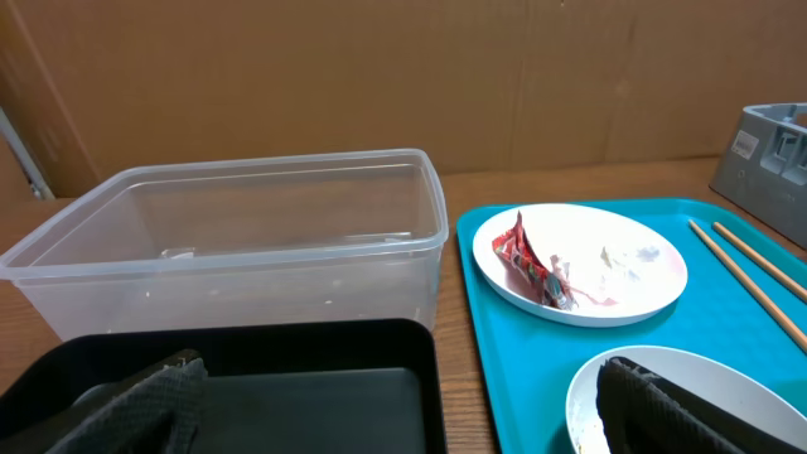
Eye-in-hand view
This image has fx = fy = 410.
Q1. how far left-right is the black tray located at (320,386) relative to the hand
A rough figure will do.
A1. 6 centimetres to the left

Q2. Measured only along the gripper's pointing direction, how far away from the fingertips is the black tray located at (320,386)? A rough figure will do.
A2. 14 centimetres

